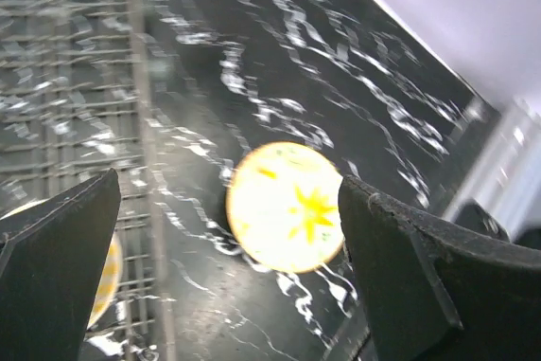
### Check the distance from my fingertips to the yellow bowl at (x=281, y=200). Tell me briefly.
About 25.7 cm.

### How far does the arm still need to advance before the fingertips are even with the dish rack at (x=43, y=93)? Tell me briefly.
Approx. 18.9 cm.

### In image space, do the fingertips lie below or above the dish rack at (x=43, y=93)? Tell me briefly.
In the picture, the fingertips are below the dish rack at (x=43, y=93).

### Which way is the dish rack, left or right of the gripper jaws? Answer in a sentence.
I'd say left.

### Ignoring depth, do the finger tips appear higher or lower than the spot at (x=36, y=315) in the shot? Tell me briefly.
In the shot, the finger tips appear higher than the spot at (x=36, y=315).

